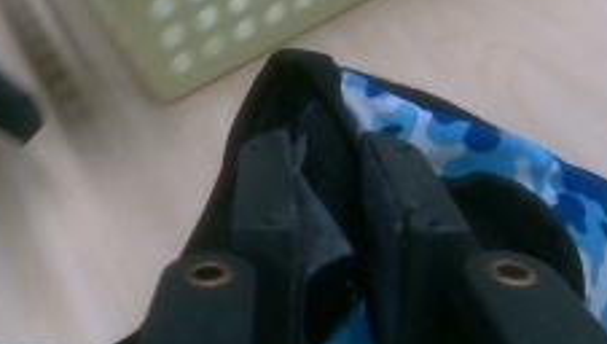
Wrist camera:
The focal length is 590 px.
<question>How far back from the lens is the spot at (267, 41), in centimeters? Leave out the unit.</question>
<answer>25.3</answer>
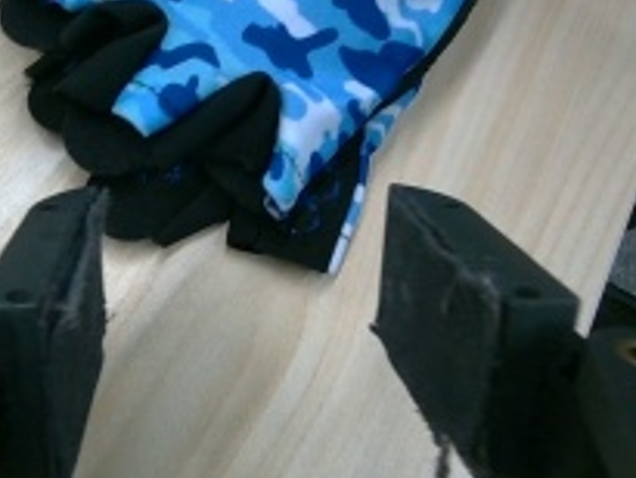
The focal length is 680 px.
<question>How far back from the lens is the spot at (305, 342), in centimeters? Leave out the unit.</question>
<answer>13.4</answer>
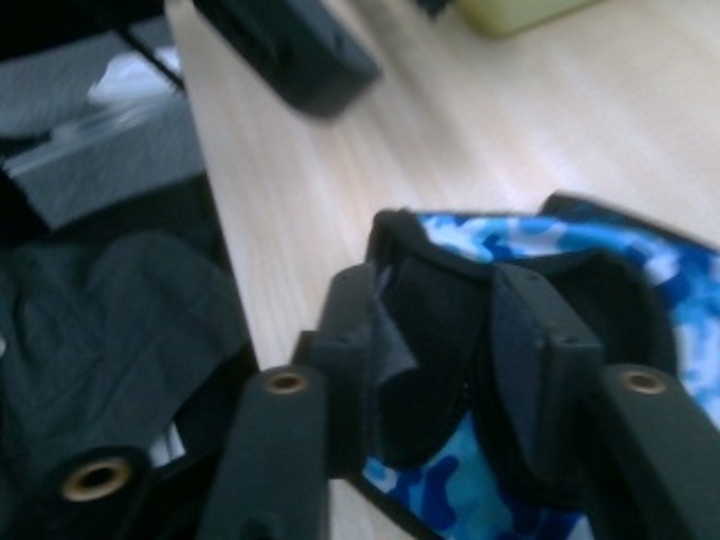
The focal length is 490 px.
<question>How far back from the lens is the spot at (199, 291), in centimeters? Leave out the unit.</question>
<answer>24.9</answer>
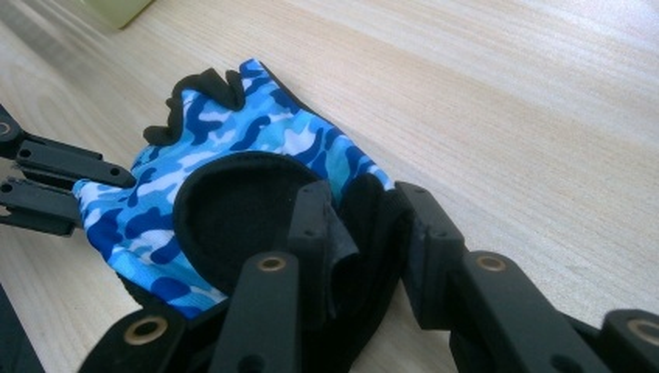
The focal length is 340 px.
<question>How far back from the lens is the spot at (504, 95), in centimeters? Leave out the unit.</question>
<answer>12.8</answer>
